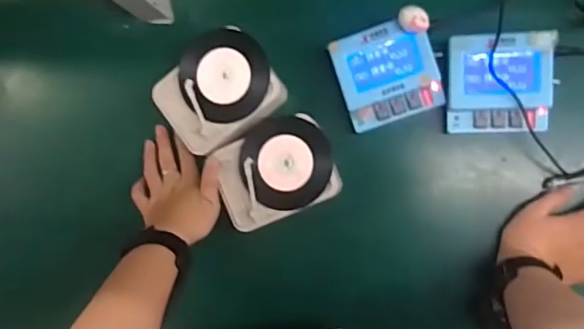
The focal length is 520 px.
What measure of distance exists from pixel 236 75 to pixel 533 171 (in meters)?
0.34

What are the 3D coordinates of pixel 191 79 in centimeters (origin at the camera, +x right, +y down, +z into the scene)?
(-10.9, -9.3, 57.8)

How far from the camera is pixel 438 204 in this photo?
1.959ft

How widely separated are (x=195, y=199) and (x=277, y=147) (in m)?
0.11

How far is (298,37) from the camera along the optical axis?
26.94 inches

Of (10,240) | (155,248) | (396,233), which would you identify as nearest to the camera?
(155,248)

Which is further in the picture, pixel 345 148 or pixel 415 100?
pixel 345 148

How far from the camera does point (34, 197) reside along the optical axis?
2.641 feet

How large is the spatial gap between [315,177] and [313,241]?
5.37 inches

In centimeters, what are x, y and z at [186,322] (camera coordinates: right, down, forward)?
(-13.1, 19.9, 64.5)

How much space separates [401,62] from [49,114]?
21.30 inches

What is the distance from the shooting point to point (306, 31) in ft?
2.24

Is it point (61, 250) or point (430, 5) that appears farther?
point (61, 250)

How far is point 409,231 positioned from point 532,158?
160 millimetres

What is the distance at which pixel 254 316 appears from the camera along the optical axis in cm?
65.7

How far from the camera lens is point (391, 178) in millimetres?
629

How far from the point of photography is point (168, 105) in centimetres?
59.1

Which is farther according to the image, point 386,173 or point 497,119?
point 386,173

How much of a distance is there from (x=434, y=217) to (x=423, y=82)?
0.535ft

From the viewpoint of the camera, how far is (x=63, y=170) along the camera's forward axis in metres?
0.83

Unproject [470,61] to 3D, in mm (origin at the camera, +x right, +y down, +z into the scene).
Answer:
(185, -106, 531)

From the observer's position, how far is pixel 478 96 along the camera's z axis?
527mm

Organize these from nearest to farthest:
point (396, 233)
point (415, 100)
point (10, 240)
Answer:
1. point (415, 100)
2. point (396, 233)
3. point (10, 240)
